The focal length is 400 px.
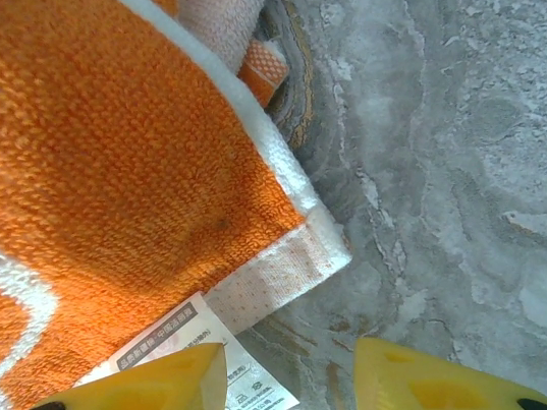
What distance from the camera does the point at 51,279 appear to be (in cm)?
7.2

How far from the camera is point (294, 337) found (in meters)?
0.110

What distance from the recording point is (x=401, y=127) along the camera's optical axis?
0.103 meters

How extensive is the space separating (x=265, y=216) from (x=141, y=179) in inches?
1.38

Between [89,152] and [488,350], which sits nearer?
[89,152]

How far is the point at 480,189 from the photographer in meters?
0.099

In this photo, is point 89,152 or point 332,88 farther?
point 332,88

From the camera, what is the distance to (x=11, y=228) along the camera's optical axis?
0.062m

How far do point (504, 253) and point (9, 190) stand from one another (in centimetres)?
10.5

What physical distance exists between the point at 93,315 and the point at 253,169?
48 millimetres

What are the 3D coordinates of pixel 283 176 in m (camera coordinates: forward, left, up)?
(0.095, -0.002, 0.007)

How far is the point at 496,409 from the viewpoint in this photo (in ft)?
0.196

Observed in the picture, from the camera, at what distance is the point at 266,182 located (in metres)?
0.094

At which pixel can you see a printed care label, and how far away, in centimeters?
(187, 331), 9.9 centimeters

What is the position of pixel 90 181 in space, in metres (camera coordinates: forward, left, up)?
(0.067, 0.030, 0.004)

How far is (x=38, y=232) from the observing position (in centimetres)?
6.5
